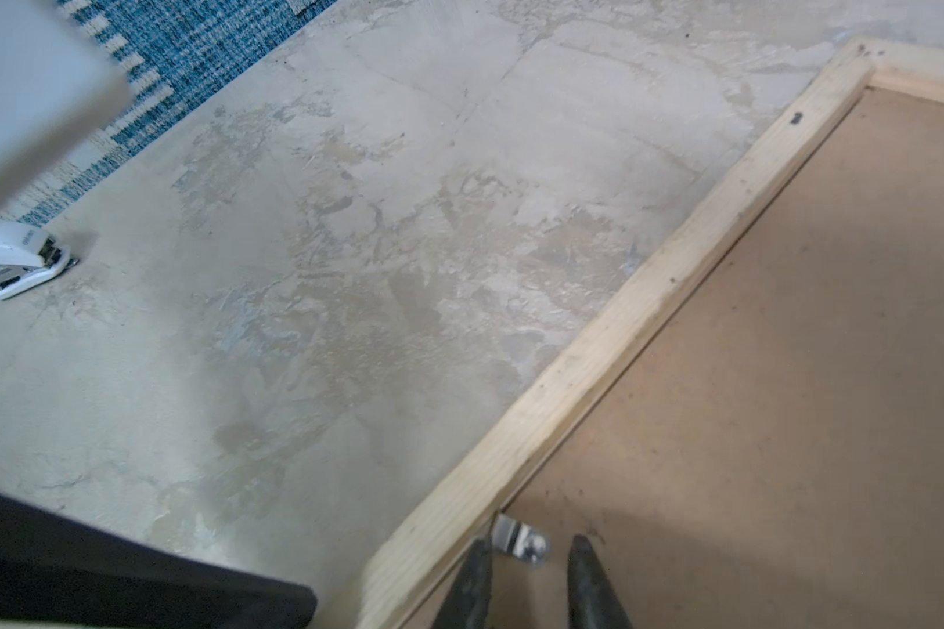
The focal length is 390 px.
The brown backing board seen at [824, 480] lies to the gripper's right.
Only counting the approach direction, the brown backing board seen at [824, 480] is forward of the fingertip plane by 12mm.
